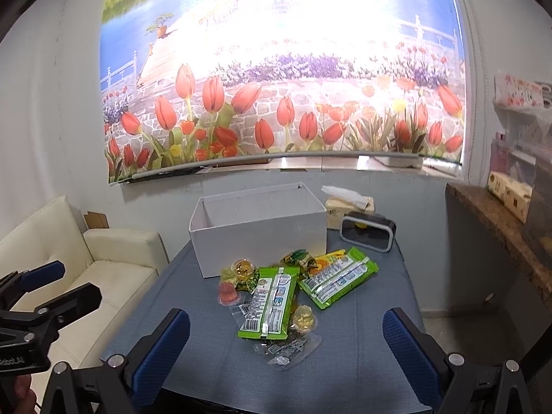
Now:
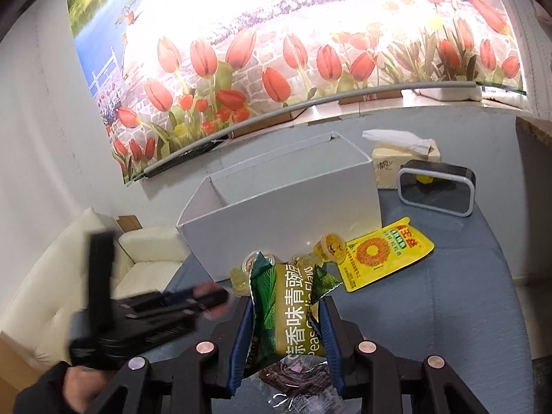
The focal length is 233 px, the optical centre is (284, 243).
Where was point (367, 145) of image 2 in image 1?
[323, 197]
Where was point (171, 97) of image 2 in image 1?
[176, 119]
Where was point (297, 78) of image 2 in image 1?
[281, 133]
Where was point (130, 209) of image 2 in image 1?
[103, 207]
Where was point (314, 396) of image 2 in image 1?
[283, 346]
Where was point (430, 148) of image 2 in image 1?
[368, 204]
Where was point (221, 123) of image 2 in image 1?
[212, 154]
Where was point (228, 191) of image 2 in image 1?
[215, 213]
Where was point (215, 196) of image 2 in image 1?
[204, 214]
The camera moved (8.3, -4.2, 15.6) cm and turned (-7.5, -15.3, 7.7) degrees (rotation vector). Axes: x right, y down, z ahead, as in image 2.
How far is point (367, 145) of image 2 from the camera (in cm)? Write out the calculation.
In image 1: (323, 197)
Lens distortion: too large to triangulate
Depth: about 53.6 cm
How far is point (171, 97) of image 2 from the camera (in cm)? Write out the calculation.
In image 1: (176, 119)
Lens distortion: too large to triangulate
Depth: about 54.1 cm
